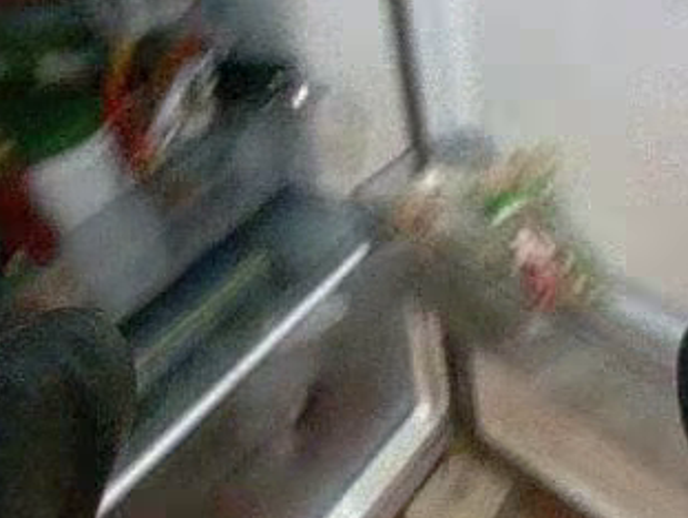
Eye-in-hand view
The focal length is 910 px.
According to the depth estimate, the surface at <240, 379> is 71.0 cm from the camera.
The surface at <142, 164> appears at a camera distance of 73.9 cm.
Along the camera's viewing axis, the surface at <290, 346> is 74.7 cm out.
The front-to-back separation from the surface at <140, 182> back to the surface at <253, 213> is 11.6 cm.
